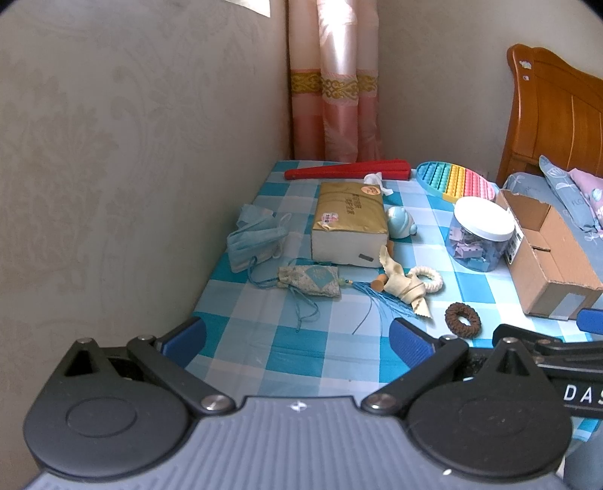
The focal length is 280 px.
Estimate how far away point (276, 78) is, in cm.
57.3
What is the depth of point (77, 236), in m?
0.151
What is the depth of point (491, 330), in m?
0.274
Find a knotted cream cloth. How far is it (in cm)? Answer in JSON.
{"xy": [405, 288], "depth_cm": 30.7}
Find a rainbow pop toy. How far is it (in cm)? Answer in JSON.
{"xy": [451, 182], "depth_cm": 55.0}
